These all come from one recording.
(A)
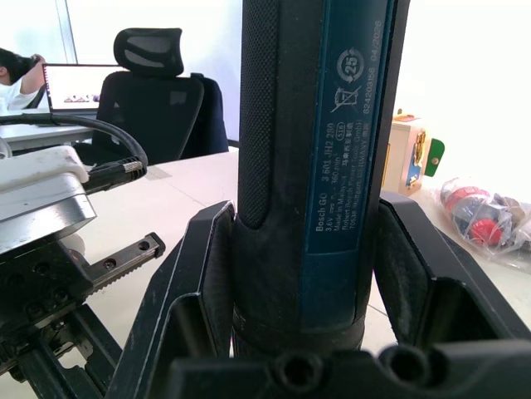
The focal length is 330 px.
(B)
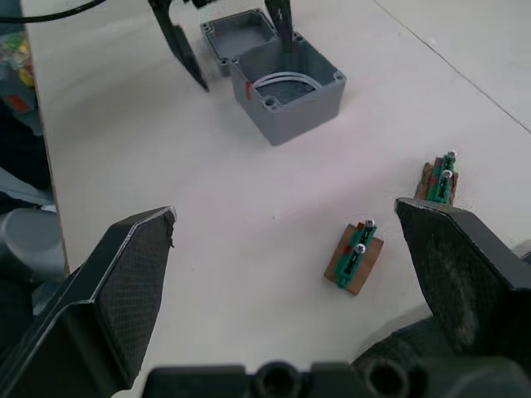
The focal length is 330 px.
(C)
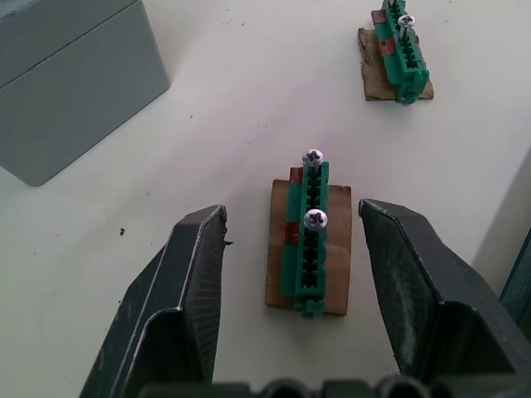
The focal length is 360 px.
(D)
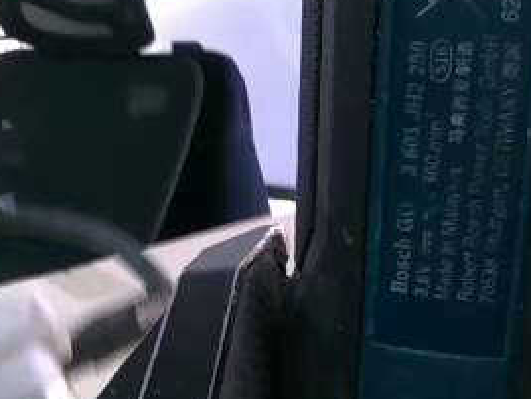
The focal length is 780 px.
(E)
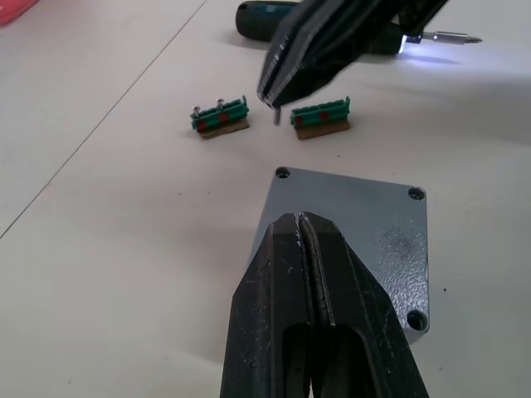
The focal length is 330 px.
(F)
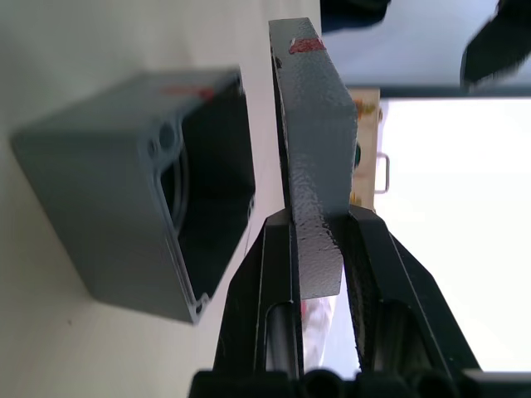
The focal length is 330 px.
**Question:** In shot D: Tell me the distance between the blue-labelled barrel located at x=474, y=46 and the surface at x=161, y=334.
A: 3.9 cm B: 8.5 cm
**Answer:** A

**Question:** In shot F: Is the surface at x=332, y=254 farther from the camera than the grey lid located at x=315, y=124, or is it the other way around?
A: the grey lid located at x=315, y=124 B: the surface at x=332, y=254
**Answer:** B

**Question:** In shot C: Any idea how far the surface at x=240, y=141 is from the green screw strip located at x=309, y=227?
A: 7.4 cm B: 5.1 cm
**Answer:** B

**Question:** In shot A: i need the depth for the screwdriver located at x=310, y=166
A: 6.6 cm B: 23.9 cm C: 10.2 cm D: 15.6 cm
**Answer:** A

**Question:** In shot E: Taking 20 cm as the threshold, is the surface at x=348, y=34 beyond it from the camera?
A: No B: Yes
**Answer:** A

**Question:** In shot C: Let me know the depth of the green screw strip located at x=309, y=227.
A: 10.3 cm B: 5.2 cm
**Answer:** A

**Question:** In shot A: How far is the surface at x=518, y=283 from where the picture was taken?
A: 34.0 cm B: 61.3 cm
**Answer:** A

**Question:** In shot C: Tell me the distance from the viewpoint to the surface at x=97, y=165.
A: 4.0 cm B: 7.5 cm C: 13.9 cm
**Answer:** C

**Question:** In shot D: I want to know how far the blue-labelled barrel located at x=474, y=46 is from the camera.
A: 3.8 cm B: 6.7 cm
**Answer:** B

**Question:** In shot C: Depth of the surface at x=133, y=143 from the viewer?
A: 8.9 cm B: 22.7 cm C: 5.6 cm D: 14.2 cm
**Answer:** D

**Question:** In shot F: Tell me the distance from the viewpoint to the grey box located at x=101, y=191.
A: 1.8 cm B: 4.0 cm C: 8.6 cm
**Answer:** C

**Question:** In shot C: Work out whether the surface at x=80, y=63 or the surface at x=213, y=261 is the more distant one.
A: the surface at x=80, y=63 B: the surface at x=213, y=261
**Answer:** A

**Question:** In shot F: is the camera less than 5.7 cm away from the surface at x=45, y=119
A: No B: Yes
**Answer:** A

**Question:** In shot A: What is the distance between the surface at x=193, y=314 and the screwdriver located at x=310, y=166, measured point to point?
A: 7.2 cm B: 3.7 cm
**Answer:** B

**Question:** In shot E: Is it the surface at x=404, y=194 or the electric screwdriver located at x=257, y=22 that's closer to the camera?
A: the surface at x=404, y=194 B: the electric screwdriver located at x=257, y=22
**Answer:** A

